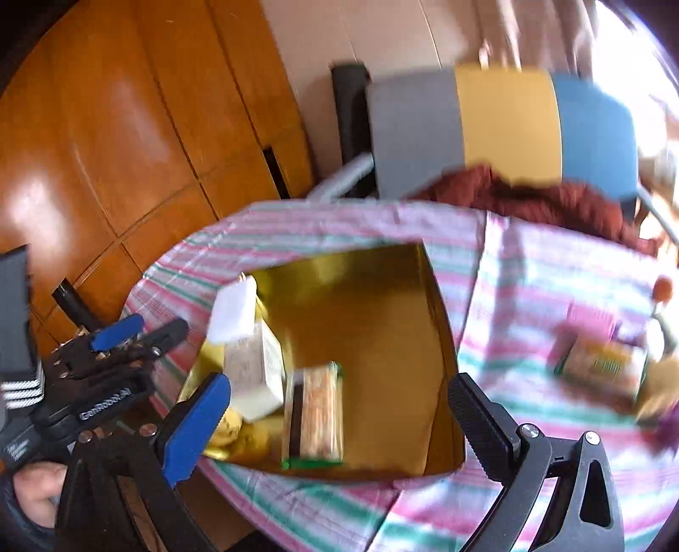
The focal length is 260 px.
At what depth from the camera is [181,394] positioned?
23.0 centimetres

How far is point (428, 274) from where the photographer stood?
29.3 cm

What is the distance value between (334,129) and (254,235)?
994 millimetres

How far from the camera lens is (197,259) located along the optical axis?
0.629 m

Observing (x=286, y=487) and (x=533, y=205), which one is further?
(x=533, y=205)

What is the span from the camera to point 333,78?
890mm

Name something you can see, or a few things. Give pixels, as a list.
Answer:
- tin [441,314]
- snack pack [602,367]

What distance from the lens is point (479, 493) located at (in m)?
0.142

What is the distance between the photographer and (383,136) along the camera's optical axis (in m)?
0.891

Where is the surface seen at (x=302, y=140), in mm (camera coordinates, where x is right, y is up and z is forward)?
(-201, 891, 1284)

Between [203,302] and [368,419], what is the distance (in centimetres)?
38.7

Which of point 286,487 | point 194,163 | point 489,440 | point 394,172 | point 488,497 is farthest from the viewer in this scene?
point 394,172

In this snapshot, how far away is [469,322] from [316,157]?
4.733 feet

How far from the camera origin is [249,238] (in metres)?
0.613

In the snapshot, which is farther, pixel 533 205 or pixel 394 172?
pixel 394 172

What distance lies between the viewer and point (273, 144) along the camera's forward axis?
1117 millimetres

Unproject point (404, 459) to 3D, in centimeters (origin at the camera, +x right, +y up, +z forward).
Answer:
(5.7, -13.9, 18.9)

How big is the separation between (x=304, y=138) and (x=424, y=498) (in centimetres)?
158.1
